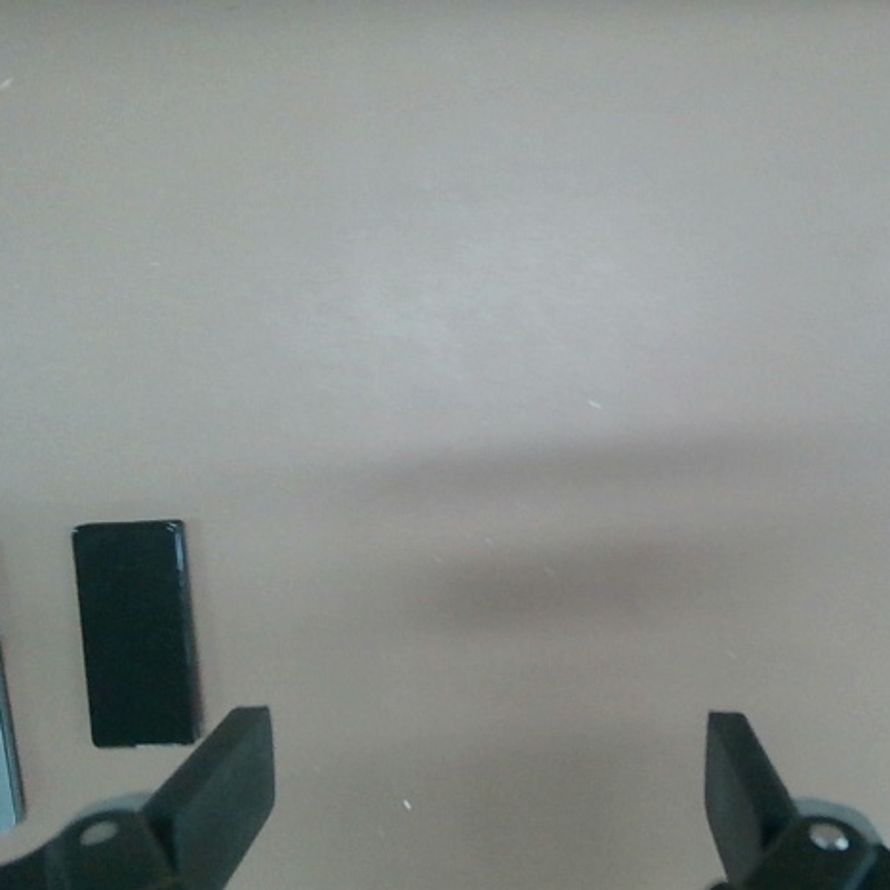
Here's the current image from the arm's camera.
Input: Relative to the hand, does the phone at pixel (132, 580) fall on the left or right?
Output: Left
Input: With 56 cm more along my pointing direction, would I still be short of the phone at pixel (132, 580)? Reply YES or NO.
Output: NO
